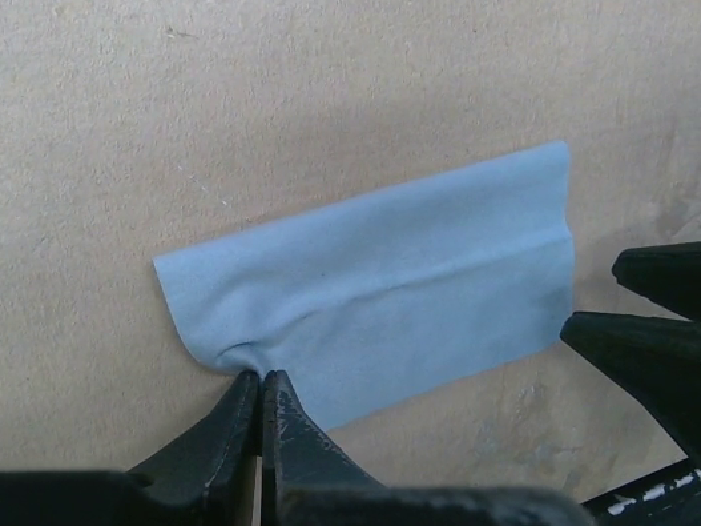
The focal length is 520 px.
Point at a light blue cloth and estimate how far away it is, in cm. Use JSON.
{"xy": [383, 296], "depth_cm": 16.1}
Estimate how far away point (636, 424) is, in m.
0.205
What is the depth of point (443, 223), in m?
0.164
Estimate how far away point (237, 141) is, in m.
0.141
